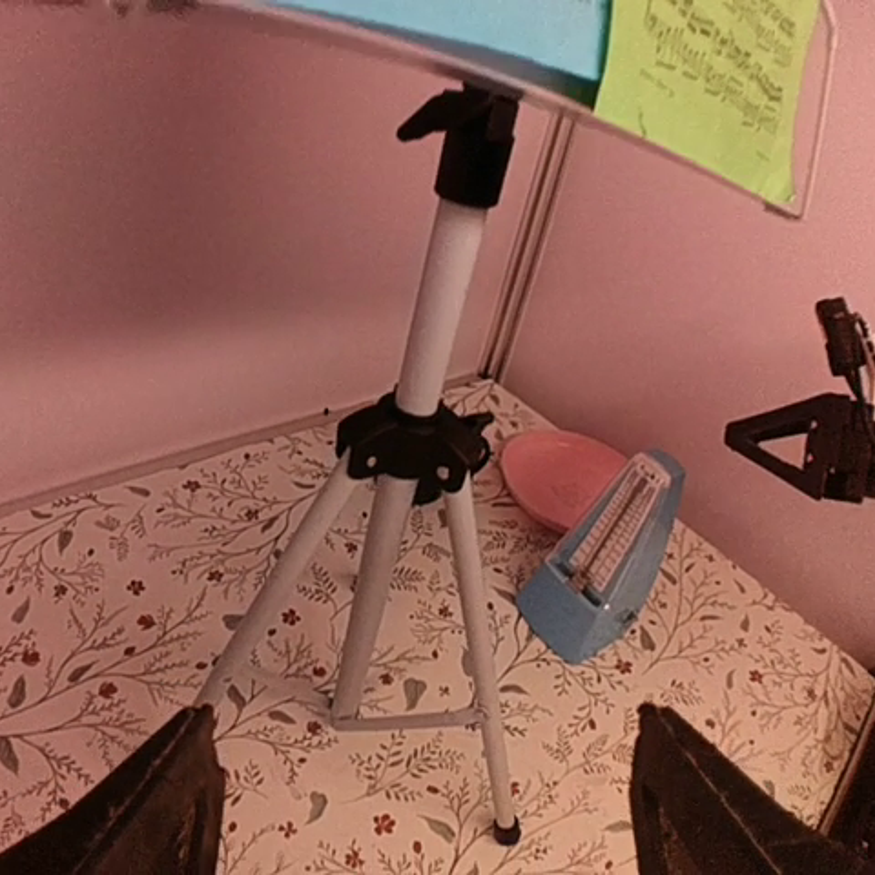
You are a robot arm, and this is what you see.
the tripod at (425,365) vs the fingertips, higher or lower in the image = higher
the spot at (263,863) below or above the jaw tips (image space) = below
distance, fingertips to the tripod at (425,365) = 18 centimeters
